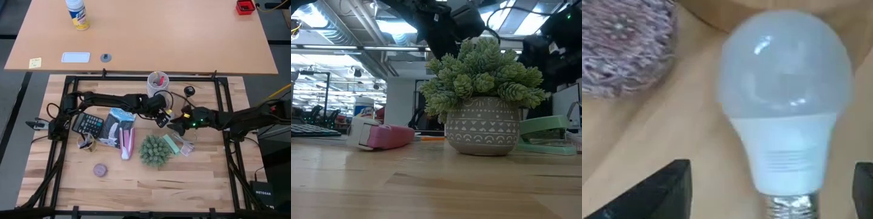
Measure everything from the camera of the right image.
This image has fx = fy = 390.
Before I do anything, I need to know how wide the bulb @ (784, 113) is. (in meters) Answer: 0.046 meters or so.
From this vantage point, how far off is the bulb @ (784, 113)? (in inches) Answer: Estimated at 6.2 inches.
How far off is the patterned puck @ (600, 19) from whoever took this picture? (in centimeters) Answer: 15.3 centimeters, roughly.
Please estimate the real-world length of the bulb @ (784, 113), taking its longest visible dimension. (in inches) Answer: Estimated 3.3 inches.
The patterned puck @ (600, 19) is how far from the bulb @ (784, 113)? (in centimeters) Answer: ~8.3 centimeters
